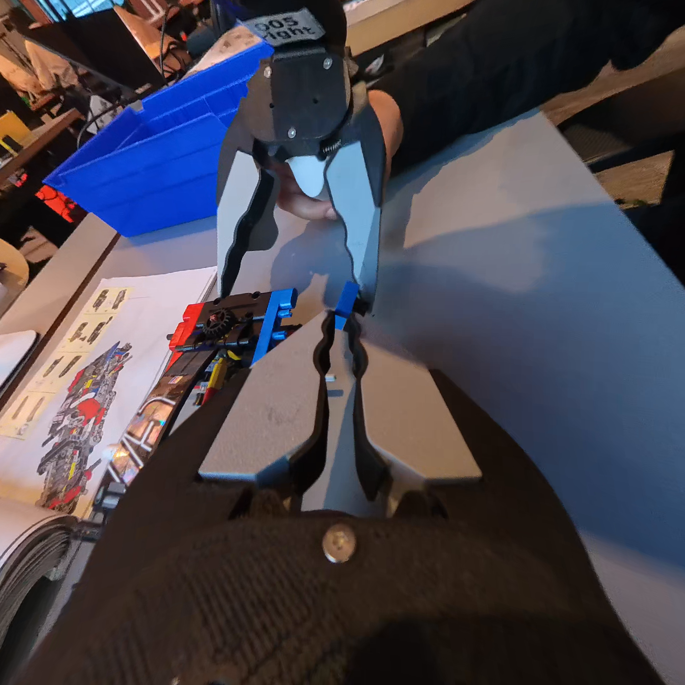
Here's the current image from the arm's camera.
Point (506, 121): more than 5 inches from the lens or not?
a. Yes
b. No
a. Yes
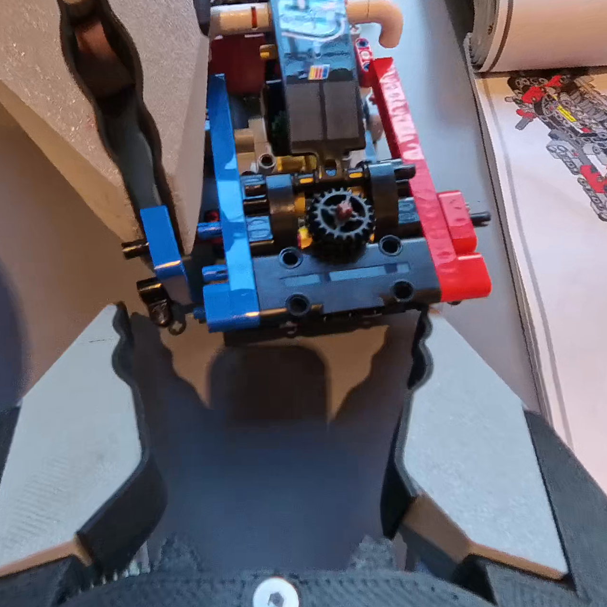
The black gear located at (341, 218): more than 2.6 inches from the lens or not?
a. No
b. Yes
b. Yes
